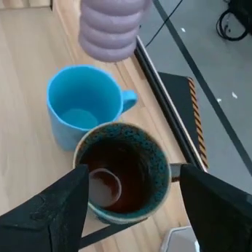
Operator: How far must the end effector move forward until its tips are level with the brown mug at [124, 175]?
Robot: That'd be 0.180 m.
